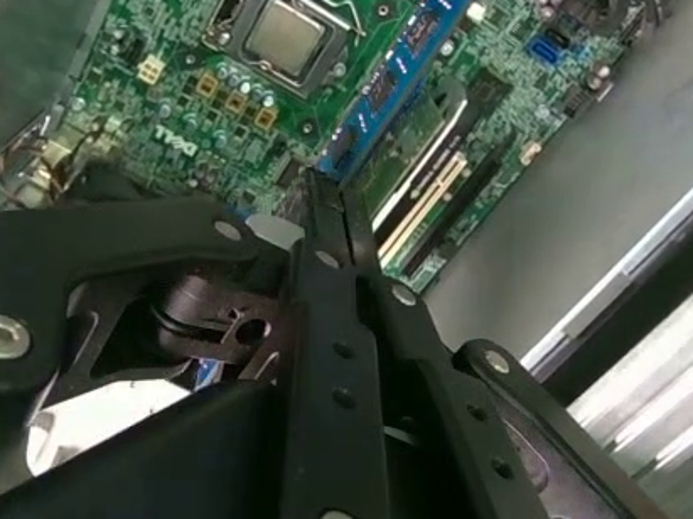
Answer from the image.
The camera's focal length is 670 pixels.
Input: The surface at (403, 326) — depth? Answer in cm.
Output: 12.2cm.
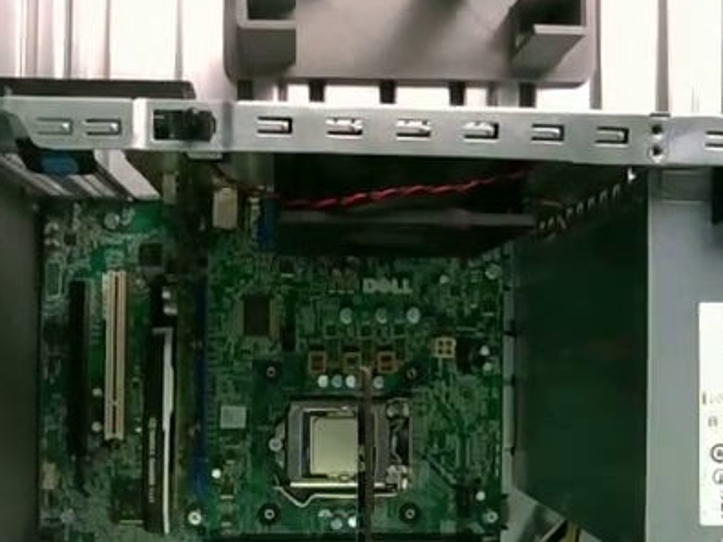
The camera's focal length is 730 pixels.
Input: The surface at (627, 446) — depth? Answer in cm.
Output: 26.5cm.
